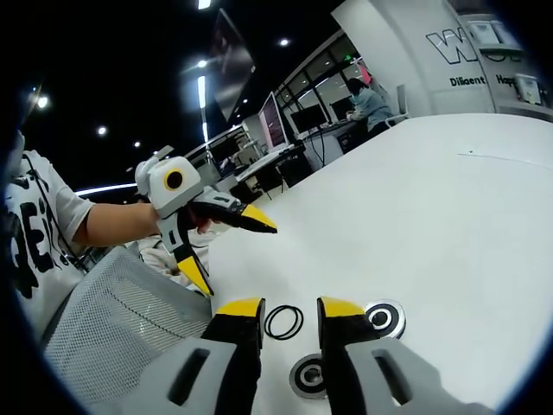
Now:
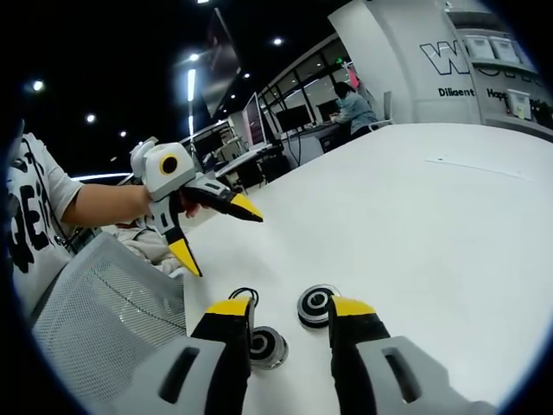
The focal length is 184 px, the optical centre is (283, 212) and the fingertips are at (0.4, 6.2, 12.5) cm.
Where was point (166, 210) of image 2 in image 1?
[174, 227]
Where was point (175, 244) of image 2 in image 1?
[184, 262]
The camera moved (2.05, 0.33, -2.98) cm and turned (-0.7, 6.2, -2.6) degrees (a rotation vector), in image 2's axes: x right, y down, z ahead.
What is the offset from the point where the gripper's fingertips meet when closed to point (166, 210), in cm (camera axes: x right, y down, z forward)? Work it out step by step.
Match in image 1: (174, 227)
Lens distortion: too large to triangulate
Depth ≈ 20.7 cm
Right of the camera ≈ -15.5 cm
Down from the camera ≈ -0.3 cm
Offset = (right, down, depth) - fingertips = (-15.5, -0.3, 20.7) - (0.4, 6.2, 12.5) = (-15.9, -6.5, 8.2) cm
Between the fingers? no
